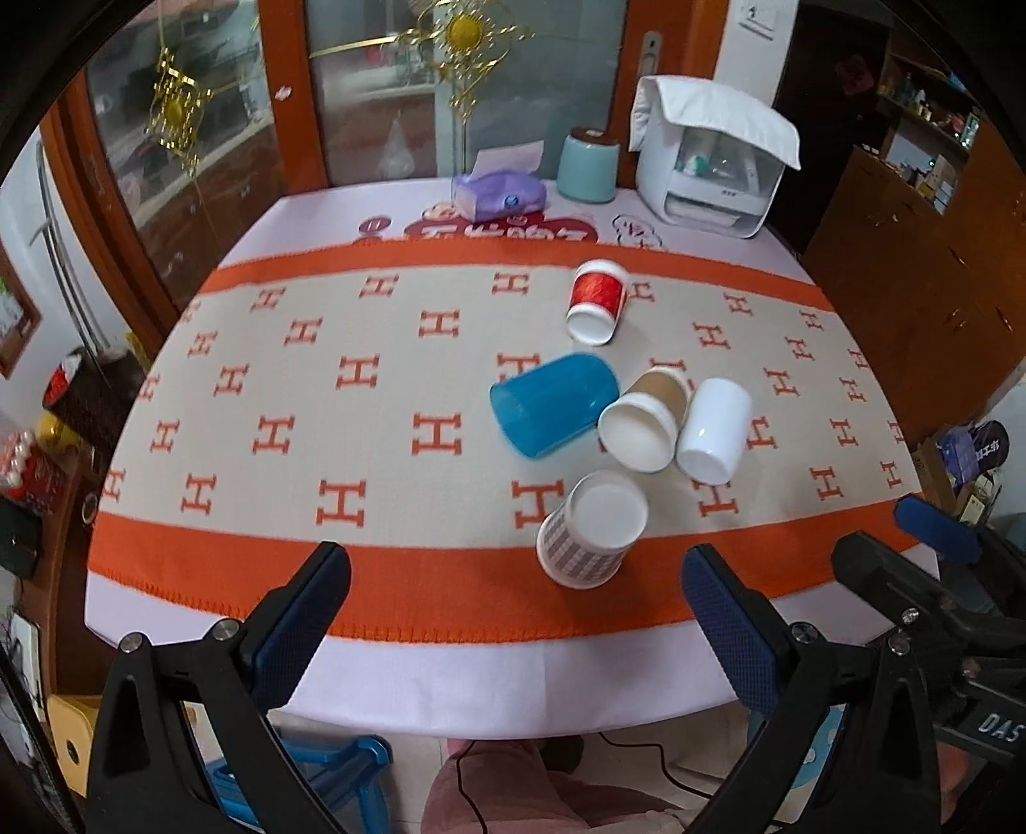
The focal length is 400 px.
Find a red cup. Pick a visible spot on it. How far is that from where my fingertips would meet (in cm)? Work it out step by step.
Where the fingertips would meet: pixel (510, 537), depth ≈ 13.1 cm
Red cup: pixel (596, 301), depth ≈ 39.0 cm
Ahead = object depth − fingertip depth = 39.0 − 13.1 = 25.9 cm
Right of the fingertips ≈ 9.0 cm
Down from the fingertips ≈ -17.4 cm
Straight-line distance = √(ahead² + right² + down²) = √(25.9² + 9.0² + (-17.4)²) = 32.5 cm
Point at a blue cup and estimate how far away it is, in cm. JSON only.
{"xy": [555, 405], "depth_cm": 31.6}
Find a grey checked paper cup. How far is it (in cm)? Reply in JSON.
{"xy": [590, 532], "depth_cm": 23.3}
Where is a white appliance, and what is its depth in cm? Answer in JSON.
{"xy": [712, 160], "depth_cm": 50.3}
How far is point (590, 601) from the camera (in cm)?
28.5
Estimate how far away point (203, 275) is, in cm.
88.5
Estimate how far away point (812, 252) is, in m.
1.600
